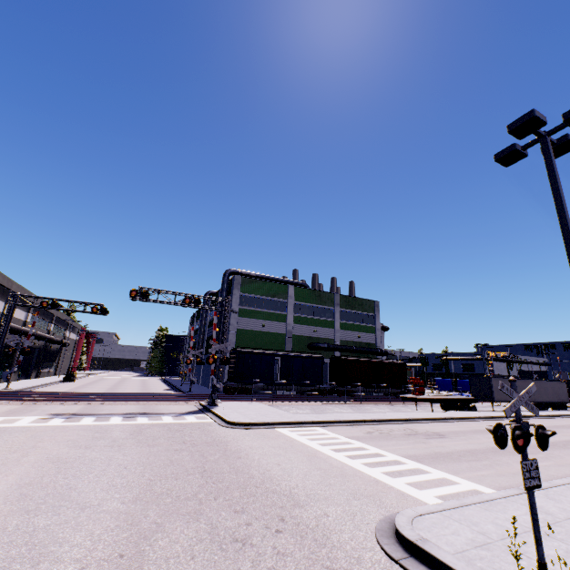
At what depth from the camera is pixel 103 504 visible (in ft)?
22.0

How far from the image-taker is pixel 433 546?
515 cm

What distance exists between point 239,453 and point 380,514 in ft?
19.9

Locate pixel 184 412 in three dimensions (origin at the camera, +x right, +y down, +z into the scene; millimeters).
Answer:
(-7132, 9185, 20599)

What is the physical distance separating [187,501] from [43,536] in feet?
9.10

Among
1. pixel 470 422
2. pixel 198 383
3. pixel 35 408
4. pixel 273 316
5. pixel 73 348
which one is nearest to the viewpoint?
pixel 35 408

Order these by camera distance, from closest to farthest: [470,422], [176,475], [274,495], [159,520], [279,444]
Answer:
[159,520] < [274,495] < [176,475] < [279,444] < [470,422]

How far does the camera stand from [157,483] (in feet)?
26.6

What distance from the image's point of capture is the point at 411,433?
55.9 feet

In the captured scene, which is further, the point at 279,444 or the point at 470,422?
the point at 470,422

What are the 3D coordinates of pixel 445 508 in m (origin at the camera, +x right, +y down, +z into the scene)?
(3.73, 5.23, 6.71)

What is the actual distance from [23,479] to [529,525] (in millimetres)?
12455

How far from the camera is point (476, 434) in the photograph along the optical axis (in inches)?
700

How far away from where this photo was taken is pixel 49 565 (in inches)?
182

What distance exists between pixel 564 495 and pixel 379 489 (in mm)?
4932

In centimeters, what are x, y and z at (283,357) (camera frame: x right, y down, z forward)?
(-17, 940, 3692)

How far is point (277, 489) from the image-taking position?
807cm

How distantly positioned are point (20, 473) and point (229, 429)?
9106mm

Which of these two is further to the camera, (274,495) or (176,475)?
(176,475)

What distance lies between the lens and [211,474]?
893 centimetres

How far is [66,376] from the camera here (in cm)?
4367

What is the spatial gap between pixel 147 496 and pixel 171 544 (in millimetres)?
2385

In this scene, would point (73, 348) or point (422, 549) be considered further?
point (73, 348)
